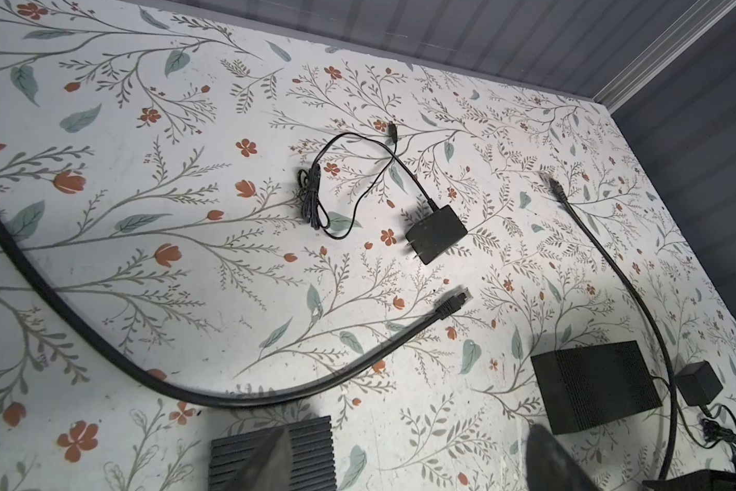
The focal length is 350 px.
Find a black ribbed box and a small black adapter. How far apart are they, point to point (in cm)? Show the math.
Black ribbed box: pixel (595, 383), depth ≈ 33.6 cm
Small black adapter: pixel (436, 232), depth ≈ 32.6 cm
Difference across the image ≈ 20.5 cm
Depth difference = 33.6 - 32.6 = 1.0 cm
Total distance = √(difference across the image² + depth difference²) = √(20.5² + 1.0²) = 20.5 cm
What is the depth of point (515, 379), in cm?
32.9
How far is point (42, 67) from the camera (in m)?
0.251
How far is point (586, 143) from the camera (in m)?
0.610
